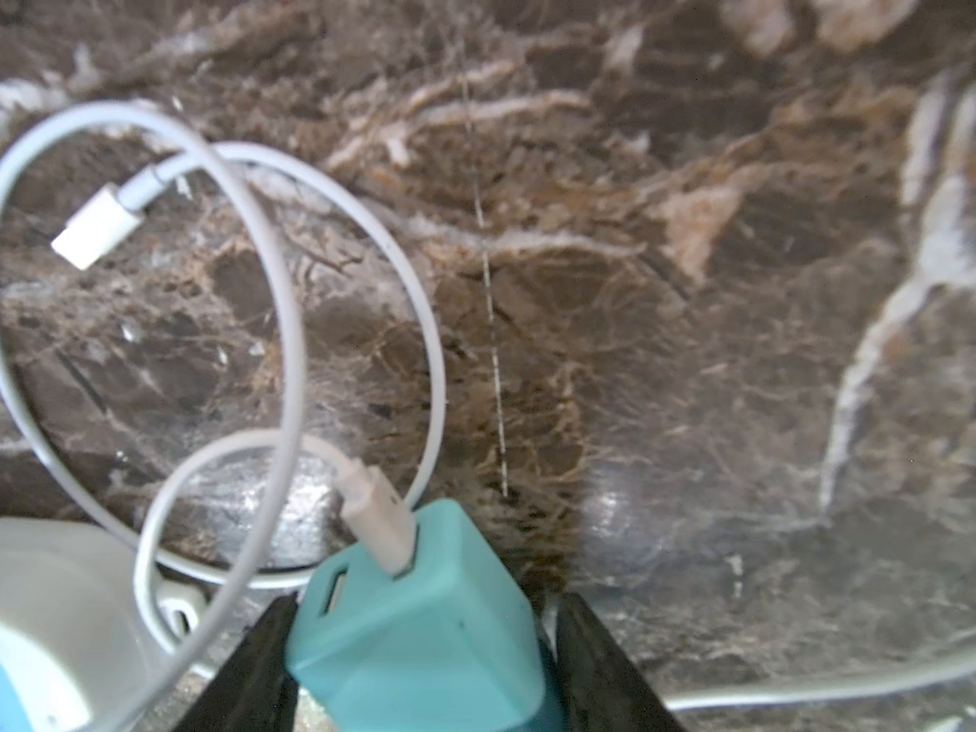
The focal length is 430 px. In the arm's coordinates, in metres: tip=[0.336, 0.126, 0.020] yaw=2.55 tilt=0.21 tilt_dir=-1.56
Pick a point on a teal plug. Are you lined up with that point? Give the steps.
Teal plug: pixel (412, 653)
Going straight down, the gripper lands at: (431, 619)
Error right in the image: about -0.002 m
Error up in the image: about 0.010 m, after correcting for the viewing angle (in raw pixels, the point is below the landing spot)
Image right, in the arm's axes = (cos(yaw), sin(yaw)) = (cos(2.55), sin(2.55)) = (-0.830, 0.558)
Image up, in the arm's axes = (-sin(yaw), cos(yaw)) = (-0.558, -0.830)
Move = error right * image right + error up * image up = -0.002 * (-0.830, 0.558) + 0.010 * (-0.558, -0.830) = (-0.004, -0.009) m
New position = tip + move = (0.336, 0.126) + (-0.004, -0.009) = (0.332, 0.117) m
Distance to move = sqrt((-0.004)^2 + (-0.009)^2) = 0.010 m
Lined up (within 0.02 m)? 0.010 < 0.02, so yes
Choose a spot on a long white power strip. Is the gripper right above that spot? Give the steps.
Long white power strip: pixel (32, 647)
Going straight down, the gripper lands at: (431, 619)
Error right in the image: about -0.080 m
Error up in the image: about 0.001 m
Image right, in the arm's axes = (cos(yaw), sin(yaw)) = (cos(2.55), sin(2.55)) = (-0.830, 0.558)
Image up, in the arm's axes = (-sin(yaw), cos(yaw)) = (-0.558, -0.830)
Move = error right * image right + error up * image up = -0.080 * (-0.830, 0.558) + 0.001 * (-0.558, -0.830) = (0.066, -0.045) m
New position = tip + move = (0.336, 0.126) + (0.066, -0.045) = (0.402, 0.081) m
Distance to move = sqrt(0.066^2 + (-0.045)^2) = 0.080 m
Lined up (within 0.02 m)? 0.080 >= 0.02, so no
